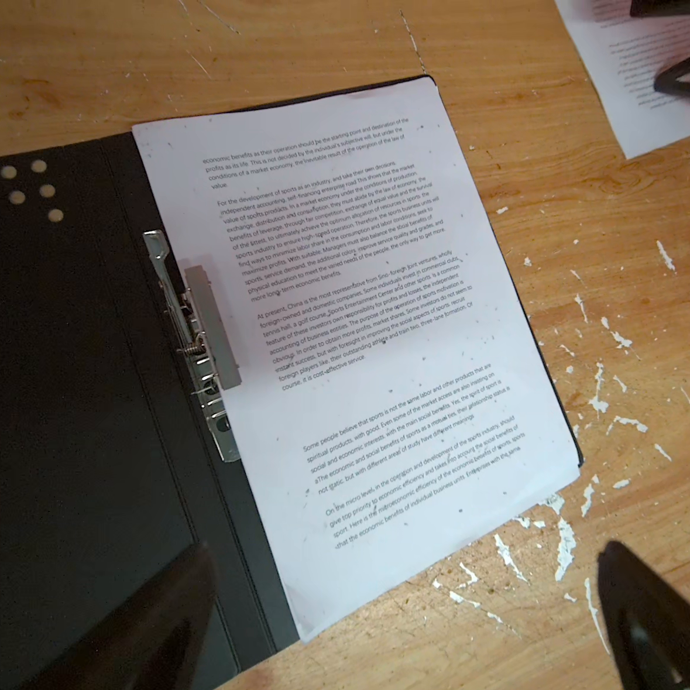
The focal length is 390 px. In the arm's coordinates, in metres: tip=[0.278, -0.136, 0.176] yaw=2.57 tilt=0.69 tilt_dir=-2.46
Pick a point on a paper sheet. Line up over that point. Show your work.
Paper sheet: at (404, 437)
Going straight down, the gripper lands at: (331, 474)
Error right in the image ≈ 0.048 m
Error up in the image ≈ 0.021 m
Image right, in the arm's axes = (cos(yaw), sin(yaw)) = (cos(2.57), sin(2.57)) = (-0.841, 0.541)
Image up, in the arm's axes = (-sin(yaw), cos(yaw)) = (-0.541, -0.841)
Move = error right · image right + error up · image up = 0.048 · (-0.841, 0.541) + 0.021 · (-0.541, -0.841) = (-0.052, 0.008) m
Goal = tip + move = (0.278, -0.136) + (-0.052, 0.008) = (0.226, -0.128) m
Length of the move = √((-0.052)² + 0.008²) = 0.053 m
Lined up before the move (within 0.02 m)? 0.053 ≥ 0.02, so no
